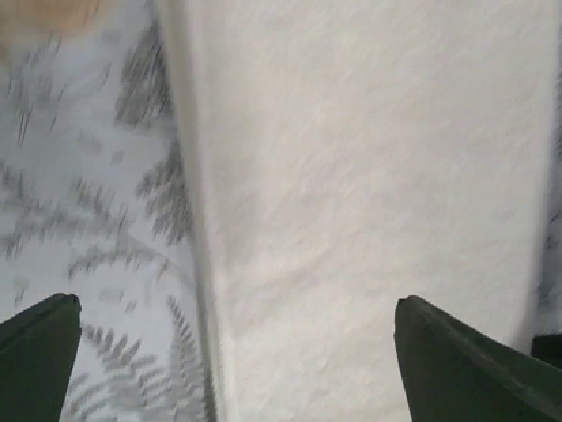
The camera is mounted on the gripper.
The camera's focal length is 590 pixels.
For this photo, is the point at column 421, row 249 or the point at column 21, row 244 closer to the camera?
The point at column 21, row 244.
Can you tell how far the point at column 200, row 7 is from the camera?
21.1cm.
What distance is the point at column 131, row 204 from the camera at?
21.9cm.
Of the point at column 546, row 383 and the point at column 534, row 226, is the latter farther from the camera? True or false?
True.
